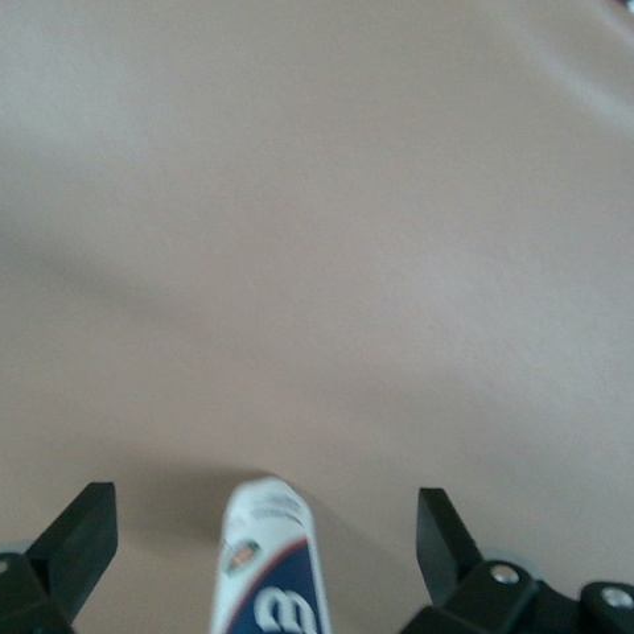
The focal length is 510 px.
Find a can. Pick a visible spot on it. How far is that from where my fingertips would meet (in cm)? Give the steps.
Where the fingertips would meet: pixel (267, 516), depth ~ 16.4 cm
Can: pixel (271, 591), depth ~ 30.4 cm
Forward = object depth - fingertip depth = 30.4 - 16.4 = 14.0 cm
Right of the fingertips ~ -0.7 cm
Down from the fingertips ~ 9.8 cm
Total distance = sqrt(forward**2 + right**2 + down**2) = sqrt(14.0**2 + (-0.7)**2 + 9.8**2) = 17.1 cm
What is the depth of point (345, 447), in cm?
45.5
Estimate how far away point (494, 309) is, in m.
0.447
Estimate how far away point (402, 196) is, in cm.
42.6
